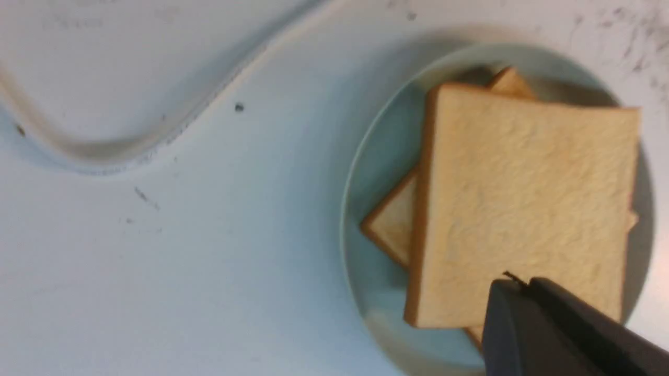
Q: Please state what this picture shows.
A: The picture shows stacked slices that look like bread on a round plate, with dark gripper fingers at the lower right.
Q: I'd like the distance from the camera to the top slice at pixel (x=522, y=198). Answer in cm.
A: The top slice at pixel (x=522, y=198) sits about 21.9 centimeters away.
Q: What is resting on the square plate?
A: The plate is round rather than square, and it holds slices that look like bread.
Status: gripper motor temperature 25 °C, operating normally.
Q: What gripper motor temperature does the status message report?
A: 25 °C
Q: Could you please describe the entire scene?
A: A round, pale plate holding stacked, light brown slices that look like bread rests on a white surface marked with small dark specks. A white object with a curved edge is partly visible at the upper left. Dark gripper fingers extend into view from the lower right.
